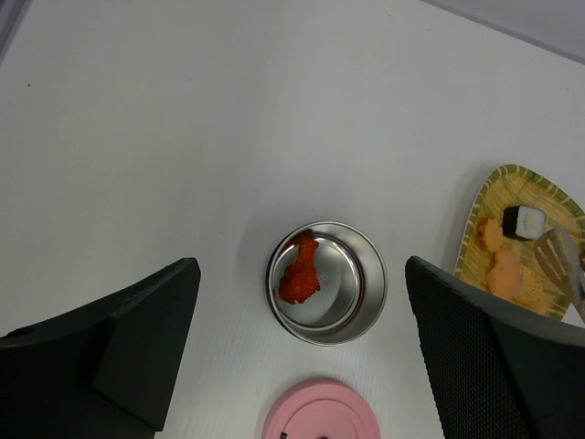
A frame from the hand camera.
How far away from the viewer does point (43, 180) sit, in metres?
Roughly 0.364 metres.
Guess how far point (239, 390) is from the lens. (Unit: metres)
The depth is 0.363 metres.
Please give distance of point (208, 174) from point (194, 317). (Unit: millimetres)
That's roughly 156 millimetres.
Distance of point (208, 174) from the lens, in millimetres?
Around 400 millimetres.
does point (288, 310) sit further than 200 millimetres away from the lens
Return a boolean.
true
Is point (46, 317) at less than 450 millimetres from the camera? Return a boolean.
true
